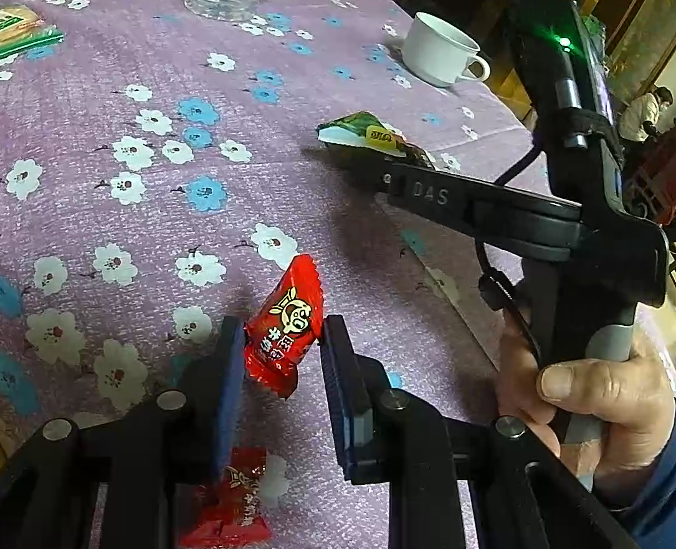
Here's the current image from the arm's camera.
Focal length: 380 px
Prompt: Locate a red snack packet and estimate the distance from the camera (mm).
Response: <286, 325>, 114 mm

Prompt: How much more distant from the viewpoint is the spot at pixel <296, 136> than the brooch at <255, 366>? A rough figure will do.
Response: Not in frame.

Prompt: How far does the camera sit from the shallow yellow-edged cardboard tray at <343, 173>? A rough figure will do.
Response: Not visible.

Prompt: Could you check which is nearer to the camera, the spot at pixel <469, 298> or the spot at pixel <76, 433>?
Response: The spot at pixel <76, 433>.

